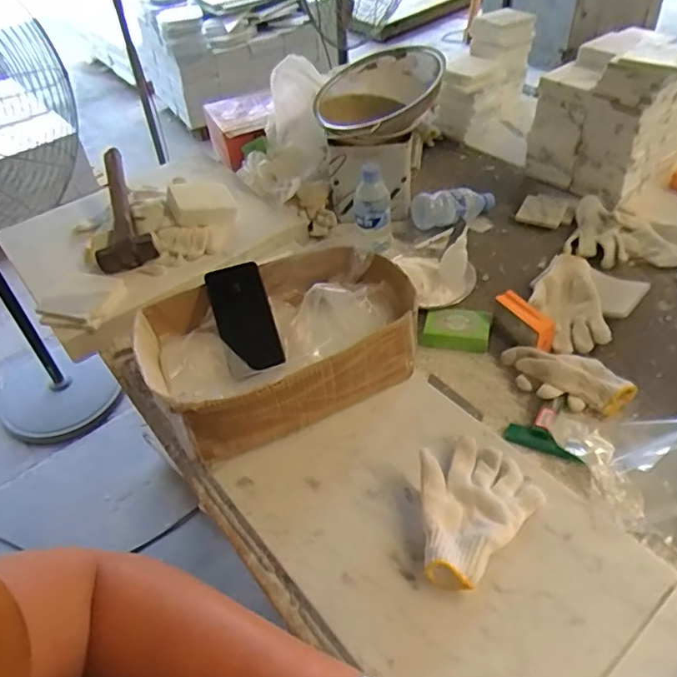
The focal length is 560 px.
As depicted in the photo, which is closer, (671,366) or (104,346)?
(671,366)

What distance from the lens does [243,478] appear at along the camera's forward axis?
698 millimetres

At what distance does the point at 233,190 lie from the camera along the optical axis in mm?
1078

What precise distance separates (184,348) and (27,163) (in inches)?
41.56

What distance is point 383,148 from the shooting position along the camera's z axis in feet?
3.117

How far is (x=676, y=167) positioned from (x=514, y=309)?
0.526 meters

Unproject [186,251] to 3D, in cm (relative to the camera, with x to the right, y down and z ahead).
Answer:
(-25.6, -14.6, 94.4)

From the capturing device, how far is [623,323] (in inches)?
31.93

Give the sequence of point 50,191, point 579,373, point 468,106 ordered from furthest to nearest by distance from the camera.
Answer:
point 50,191 → point 468,106 → point 579,373

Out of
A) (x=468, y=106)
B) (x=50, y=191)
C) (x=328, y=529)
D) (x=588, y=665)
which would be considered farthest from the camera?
(x=50, y=191)

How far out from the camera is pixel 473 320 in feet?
2.693

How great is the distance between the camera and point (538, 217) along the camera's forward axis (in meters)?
0.989

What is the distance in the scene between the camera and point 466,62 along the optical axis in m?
1.160

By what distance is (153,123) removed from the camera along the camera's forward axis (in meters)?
2.307

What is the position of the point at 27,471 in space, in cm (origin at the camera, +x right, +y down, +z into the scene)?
(-87.4, 37.3, 157.8)

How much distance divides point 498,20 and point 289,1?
41.69 inches

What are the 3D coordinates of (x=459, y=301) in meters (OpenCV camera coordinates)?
(0.189, -0.058, 0.876)

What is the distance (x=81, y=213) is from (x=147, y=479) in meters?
0.863

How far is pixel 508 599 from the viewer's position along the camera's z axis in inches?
22.40

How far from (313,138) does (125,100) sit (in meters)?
1.709

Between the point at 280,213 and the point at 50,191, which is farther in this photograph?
the point at 50,191

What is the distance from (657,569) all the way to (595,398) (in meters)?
0.211
